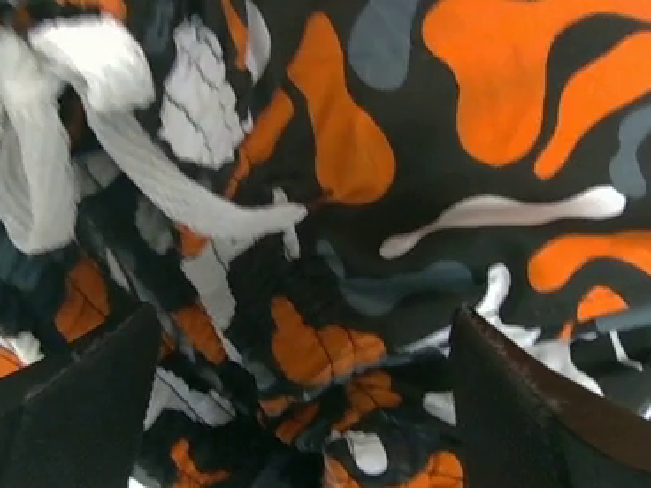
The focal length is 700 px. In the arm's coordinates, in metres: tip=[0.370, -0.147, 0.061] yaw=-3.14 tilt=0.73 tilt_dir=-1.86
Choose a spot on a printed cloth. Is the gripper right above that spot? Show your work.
Printed cloth: pixel (310, 82)
Going straight down, the gripper lands at: (282, 325)
Offset right in the image: about 0.007 m
Offset up in the image: about 0.055 m
Image right, in the arm's axes = (cos(yaw), sin(yaw)) = (cos(-3.14), sin(-3.14)) = (-1.000, -0.002)
Image up, in the arm's axes = (-sin(yaw), cos(yaw)) = (0.002, -1.000)
Move = offset right * image right + offset up * image up = 0.007 * (-1.000, -0.002) + 0.055 * (0.002, -1.000) = (-0.007, -0.055) m
Goal = tip + move = (0.370, -0.147) + (-0.007, -0.055) = (0.363, -0.202) m
Distance to move = sqrt((-0.007)^2 + (-0.055)^2) = 0.055 m
Lined up (within 0.02 m)? 0.055 >= 0.02, so no
